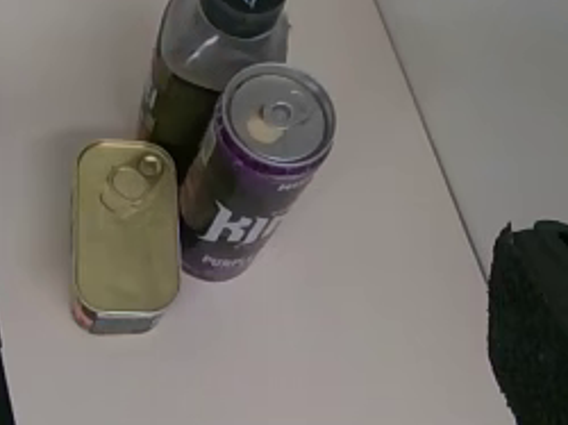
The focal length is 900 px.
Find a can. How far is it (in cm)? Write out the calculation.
Position in the image: (273, 130)
Opposite edges: (200, 150), (296, 198)
Span in pixels = √((296 − 200)² + (198 − 150)²) = 107 px
Physical span ≈ 5.1 cm
Depth = focal length × physical span / span in pixels = 900 × 5.1 / 107 = 42.9 cm
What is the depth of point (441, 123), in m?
0.604
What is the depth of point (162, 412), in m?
0.490
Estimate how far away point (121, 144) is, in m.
0.499
